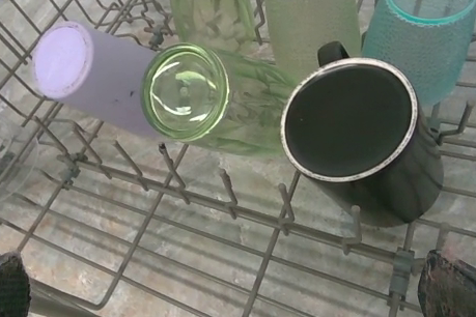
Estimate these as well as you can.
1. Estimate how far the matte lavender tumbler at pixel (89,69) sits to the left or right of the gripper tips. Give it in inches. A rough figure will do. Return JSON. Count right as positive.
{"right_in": -4}
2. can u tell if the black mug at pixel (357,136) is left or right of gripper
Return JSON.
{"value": "right"}
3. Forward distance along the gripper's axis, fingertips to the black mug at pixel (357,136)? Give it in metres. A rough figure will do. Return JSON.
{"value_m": 0.13}
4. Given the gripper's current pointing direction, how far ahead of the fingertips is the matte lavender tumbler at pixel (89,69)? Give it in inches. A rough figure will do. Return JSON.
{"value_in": 8}
